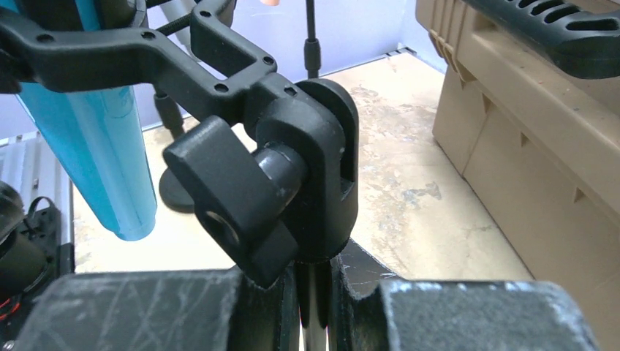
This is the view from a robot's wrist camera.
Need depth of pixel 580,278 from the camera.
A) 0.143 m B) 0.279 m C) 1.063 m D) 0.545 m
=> B
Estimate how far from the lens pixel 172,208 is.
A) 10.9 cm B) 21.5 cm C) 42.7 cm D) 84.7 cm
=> C
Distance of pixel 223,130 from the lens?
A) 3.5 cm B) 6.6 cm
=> B
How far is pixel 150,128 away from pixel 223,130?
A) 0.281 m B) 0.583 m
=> B
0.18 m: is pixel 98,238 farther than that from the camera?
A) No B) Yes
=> B
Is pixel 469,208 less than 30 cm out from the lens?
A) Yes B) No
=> B
